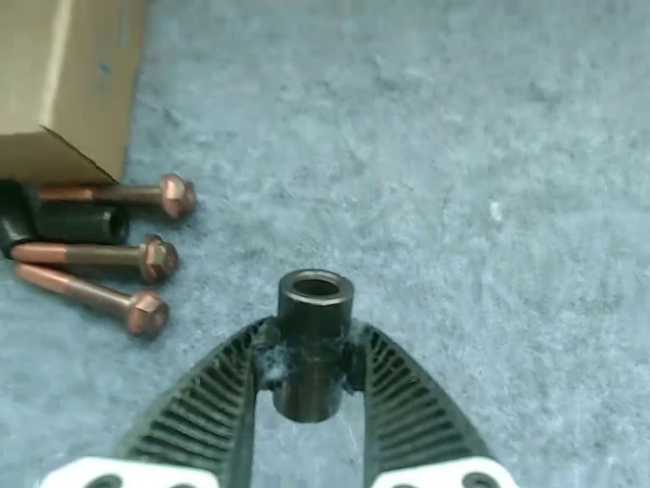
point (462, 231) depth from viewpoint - 20.2 cm
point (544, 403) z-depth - 18.0 cm
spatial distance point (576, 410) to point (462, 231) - 8.3 cm
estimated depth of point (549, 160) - 20.6 cm
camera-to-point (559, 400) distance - 17.9 cm
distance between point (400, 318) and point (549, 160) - 9.9 cm
